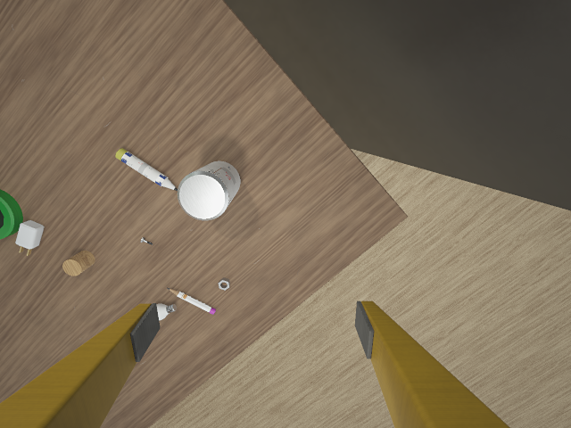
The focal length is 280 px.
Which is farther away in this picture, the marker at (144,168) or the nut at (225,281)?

The nut.

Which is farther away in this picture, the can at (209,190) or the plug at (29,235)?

The plug.

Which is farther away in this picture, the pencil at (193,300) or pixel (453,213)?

Pixel (453,213).

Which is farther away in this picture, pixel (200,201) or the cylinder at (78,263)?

The cylinder at (78,263).

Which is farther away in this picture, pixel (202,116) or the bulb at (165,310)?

The bulb at (165,310).

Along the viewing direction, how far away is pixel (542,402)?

1.894m.

